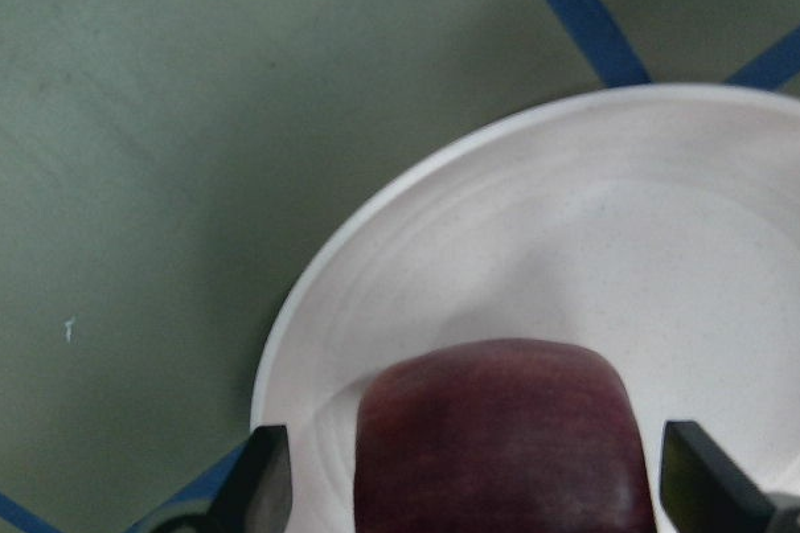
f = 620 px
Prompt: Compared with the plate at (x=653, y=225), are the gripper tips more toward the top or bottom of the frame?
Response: The gripper tips are nearer the bottom of the frame than the plate at (x=653, y=225).

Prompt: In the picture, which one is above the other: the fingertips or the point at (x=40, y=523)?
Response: In the picture, the fingertips are above the point at (x=40, y=523).

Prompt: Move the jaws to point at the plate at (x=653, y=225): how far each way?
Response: Shift it 4.8 cm right and 5.4 cm up.

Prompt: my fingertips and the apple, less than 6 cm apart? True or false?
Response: true

